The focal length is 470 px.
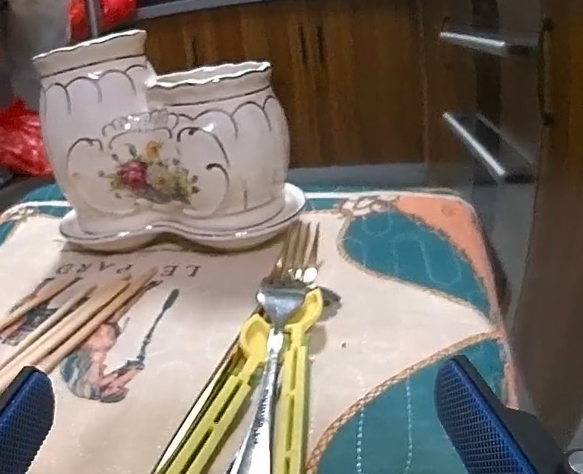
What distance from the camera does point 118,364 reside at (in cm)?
21.3

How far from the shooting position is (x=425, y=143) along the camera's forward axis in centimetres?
169.6

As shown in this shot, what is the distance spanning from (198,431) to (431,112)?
1563mm

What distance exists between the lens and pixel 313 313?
0.721 feet

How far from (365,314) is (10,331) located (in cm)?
20.5

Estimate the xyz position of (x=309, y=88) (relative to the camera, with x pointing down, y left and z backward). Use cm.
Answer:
(-53.9, -7.3, -165.3)

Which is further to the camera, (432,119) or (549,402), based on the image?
(432,119)

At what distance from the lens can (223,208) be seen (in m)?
0.286

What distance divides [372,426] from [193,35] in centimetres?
169.1

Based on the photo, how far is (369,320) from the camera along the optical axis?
229 millimetres

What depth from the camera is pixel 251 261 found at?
299 millimetres

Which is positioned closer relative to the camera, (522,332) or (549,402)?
(549,402)

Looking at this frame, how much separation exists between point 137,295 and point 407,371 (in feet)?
0.544

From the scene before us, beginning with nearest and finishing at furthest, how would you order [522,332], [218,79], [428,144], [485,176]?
1. [218,79]
2. [522,332]
3. [485,176]
4. [428,144]

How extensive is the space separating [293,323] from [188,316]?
66 millimetres

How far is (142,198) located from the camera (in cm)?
30.0

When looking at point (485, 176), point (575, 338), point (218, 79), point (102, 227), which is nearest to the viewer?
point (218, 79)

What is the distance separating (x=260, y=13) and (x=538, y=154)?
4.034ft

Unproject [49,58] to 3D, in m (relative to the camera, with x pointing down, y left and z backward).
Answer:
(-0.114, 0.151, -0.252)

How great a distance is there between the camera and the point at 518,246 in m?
0.755

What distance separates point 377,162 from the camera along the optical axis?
1.754m

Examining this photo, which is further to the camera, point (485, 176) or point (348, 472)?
point (485, 176)

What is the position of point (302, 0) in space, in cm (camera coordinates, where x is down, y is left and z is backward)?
(-83.3, -5.2, -151.0)
